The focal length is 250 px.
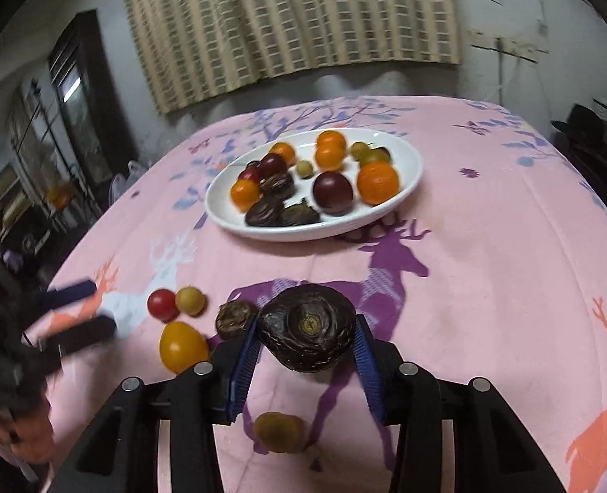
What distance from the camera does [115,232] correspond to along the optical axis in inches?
14.17

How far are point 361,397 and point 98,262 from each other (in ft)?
1.337

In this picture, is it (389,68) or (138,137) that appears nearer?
(389,68)

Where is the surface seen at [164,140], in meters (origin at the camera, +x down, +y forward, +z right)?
(-0.566, 1.110, -0.734)

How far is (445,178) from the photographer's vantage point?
263 mm

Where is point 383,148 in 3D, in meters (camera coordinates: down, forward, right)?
(-0.123, 0.288, 0.099)

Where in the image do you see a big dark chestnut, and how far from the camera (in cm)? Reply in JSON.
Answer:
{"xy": [308, 332], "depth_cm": 10.0}

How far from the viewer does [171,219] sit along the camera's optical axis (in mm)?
339

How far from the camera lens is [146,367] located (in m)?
0.171

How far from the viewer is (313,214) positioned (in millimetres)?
220

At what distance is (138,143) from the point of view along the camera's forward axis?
1.338m

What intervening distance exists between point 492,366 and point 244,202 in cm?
27.1

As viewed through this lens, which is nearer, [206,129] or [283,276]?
[283,276]

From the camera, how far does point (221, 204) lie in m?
0.289

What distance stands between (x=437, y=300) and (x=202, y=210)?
0.313 metres

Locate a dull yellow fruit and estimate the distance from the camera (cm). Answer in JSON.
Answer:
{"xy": [280, 431], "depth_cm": 10.7}

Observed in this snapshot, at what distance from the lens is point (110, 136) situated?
3.678 ft

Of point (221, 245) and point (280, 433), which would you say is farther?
point (221, 245)

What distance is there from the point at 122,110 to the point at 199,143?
124.7 centimetres
